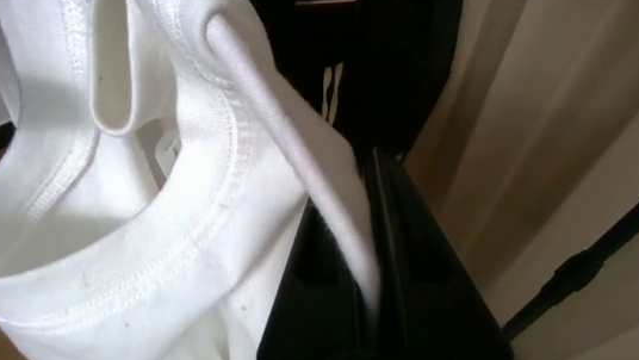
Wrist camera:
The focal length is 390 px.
In the real scene, the spot at pixel [534, 76] and the spot at pixel [489, 284] are separated by 0.611 m, point to point.
The camera is separated from the spot at pixel [548, 37] by 0.548 m.
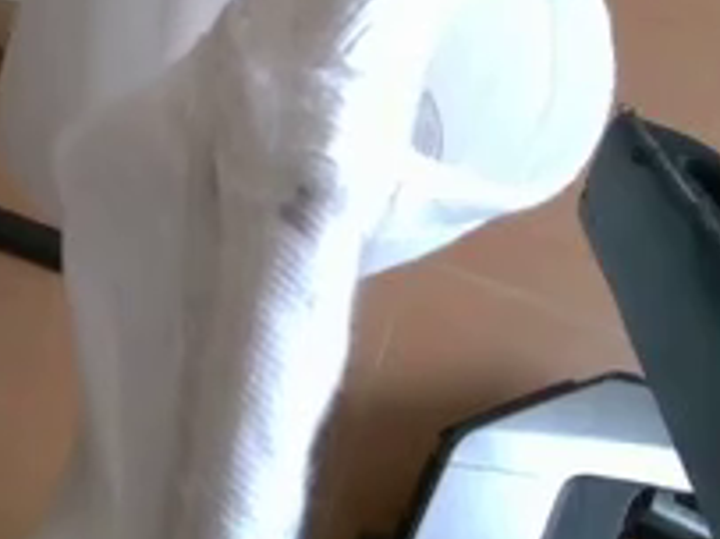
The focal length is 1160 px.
In the real scene, the spot at pixel [551, 498] and the spot at pixel [626, 519] are separated by 0.073 m, point to point.
The camera is separated from the spot at pixel [530, 328] by 1.319 m.
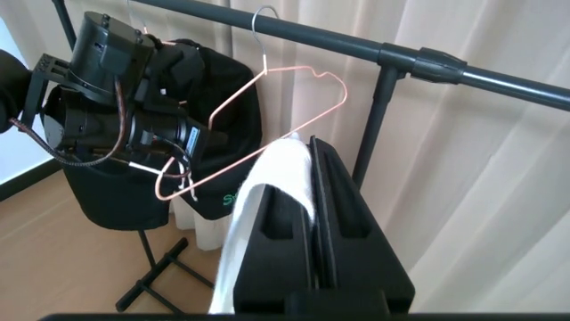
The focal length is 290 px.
In the real scene, the spot at pixel [215, 233] and the spot at pixel [63, 241] are separated by 0.886 m, point to point.
The camera is separated from the spot at pixel [227, 155] by 0.800 m.
